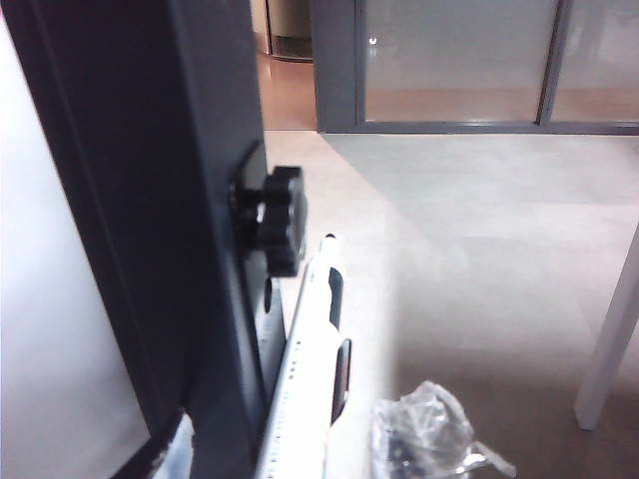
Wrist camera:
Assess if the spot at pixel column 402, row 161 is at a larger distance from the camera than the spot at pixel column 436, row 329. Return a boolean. true
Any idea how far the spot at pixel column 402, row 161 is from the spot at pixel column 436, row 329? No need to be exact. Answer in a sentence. A straight line from the spot at pixel column 402, row 161 to the spot at pixel column 436, row 329 would be 1.3 metres long.
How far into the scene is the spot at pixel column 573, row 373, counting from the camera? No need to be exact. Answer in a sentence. The camera sees the spot at pixel column 573, row 373 at a depth of 1.2 metres.
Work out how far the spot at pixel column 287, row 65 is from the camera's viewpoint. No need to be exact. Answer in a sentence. The distance from the camera to the spot at pixel column 287, row 65 is 2.9 metres.
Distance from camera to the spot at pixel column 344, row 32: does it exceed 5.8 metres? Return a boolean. false
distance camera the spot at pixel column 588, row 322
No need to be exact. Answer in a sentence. The z-distance from the camera to the spot at pixel column 588, row 322 is 1.3 metres.
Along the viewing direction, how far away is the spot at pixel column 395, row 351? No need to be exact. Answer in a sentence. The z-distance from the camera to the spot at pixel column 395, row 351 is 1.3 metres.
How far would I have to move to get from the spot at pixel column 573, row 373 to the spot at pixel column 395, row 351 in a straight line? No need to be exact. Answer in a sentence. The direct distance between the spot at pixel column 573, row 373 and the spot at pixel column 395, row 351 works out to 0.5 metres.
